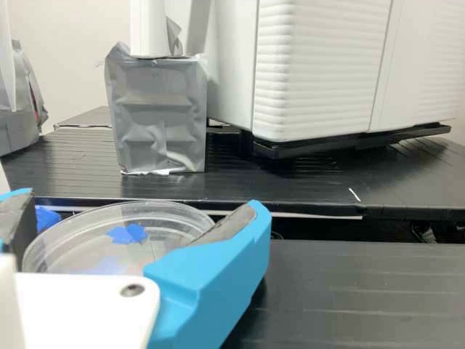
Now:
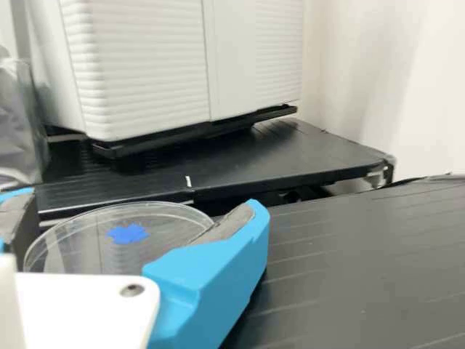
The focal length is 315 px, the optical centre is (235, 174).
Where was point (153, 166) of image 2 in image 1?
[305, 171]
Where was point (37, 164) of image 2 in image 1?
[204, 154]
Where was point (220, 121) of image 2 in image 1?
[375, 134]
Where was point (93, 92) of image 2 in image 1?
[273, 93]
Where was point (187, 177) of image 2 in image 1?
[350, 189]
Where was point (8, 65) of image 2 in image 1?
[202, 60]
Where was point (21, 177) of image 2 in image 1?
[189, 164]
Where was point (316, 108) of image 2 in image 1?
out of view
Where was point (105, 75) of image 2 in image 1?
[291, 78]
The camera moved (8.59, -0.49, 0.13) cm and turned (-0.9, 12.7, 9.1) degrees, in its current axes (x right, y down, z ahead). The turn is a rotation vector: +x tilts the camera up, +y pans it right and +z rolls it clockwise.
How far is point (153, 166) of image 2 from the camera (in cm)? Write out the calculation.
In image 1: (305, 171)
Lens distortion: small
Corrected for the turn = (305, 171) rotated by (0.9, -12.7, -9.1) degrees = (233, 161)
Disparity in x = 233 - 153 = 80 px
Pixels from centre = 233 - 235 = -2 px
Depth = (focal length · move right - pixels from centre · move ahead) / disparity = (315 · 8.59 - (-2) · 0.13) / 80 = (2705.85 - (-0.26)) / 80 = 2706.11 / 80 = 33.8 cm
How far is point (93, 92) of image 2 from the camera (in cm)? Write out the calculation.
In image 1: (273, 93)
Lens distortion: small
Corrected for the turn = (273, 93) rotated by (0.9, -12.7, -9.1) degrees = (189, 88)
Disparity in x = 189 - 93 = 96 px
Pixels from centre = 189 - 235 = -46 px
Depth = (focal length · move right - pixels from centre · move ahead) / disparity = (315 · 8.59 - (-46) · 0.13) / 96 = (2705.85 - (-5.98)) / 96 = 2711.83 / 96 = 28.2 cm
